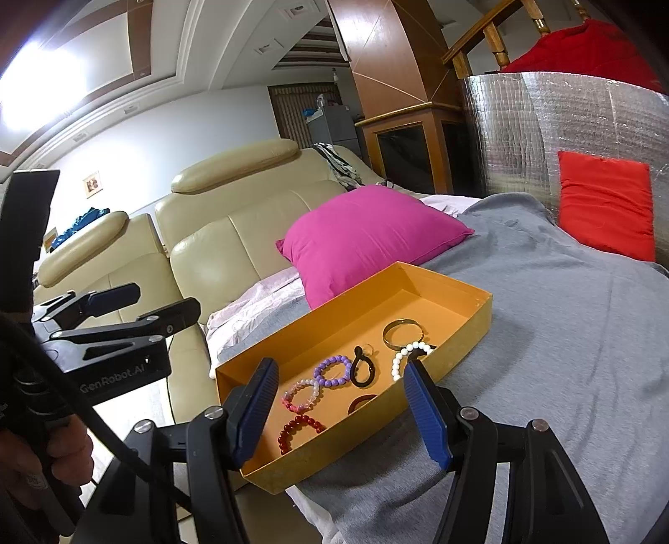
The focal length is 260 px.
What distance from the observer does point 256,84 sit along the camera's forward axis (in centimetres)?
324.3

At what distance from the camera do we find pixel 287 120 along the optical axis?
12.479 ft

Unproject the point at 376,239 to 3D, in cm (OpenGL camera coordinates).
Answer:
(7.7, 11.1, -50.2)

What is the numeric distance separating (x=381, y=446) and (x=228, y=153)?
969mm

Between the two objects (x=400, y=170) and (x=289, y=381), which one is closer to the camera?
(x=289, y=381)

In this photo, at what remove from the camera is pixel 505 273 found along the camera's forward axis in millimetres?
442

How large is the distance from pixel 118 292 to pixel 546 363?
46.5 cm

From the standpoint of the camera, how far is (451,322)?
36.2 cm

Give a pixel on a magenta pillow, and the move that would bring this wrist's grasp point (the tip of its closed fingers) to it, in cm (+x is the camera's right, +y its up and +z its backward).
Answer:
(368, 234), offset (6.0, 15.9, -38.5)

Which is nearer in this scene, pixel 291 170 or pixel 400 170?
pixel 291 170

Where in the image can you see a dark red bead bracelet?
(299, 431)

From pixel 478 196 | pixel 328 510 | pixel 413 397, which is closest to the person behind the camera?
pixel 413 397

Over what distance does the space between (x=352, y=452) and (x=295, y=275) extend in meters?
0.540

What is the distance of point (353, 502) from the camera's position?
189 mm

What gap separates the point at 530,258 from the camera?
45.6 cm

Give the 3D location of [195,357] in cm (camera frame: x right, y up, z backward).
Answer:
(-34.1, -14.9, -53.1)

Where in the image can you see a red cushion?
(606,209)

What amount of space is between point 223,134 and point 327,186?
3733 mm

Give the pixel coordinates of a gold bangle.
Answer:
(404, 333)

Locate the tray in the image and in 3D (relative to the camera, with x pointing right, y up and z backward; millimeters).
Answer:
[460, 335], at (144, -48, -278)

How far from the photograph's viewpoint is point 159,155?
9.112ft

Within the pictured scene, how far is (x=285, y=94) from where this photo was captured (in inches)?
140.98

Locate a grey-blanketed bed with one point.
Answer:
(565,335)
